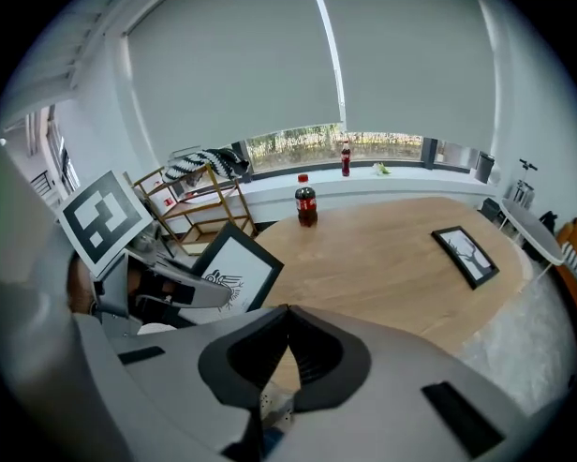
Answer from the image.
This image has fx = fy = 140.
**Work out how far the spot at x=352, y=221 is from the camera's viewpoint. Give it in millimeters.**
It's 445 mm away.

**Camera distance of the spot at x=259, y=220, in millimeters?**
1234 mm, roughly.

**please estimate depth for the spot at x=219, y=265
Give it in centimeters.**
I'd say 16.9 cm.

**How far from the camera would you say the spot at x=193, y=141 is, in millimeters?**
Close to 1005 mm.

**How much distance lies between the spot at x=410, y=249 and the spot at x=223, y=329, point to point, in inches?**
Roughly 17.4 in in a straight line.

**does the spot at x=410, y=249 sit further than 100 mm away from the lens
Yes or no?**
Yes.

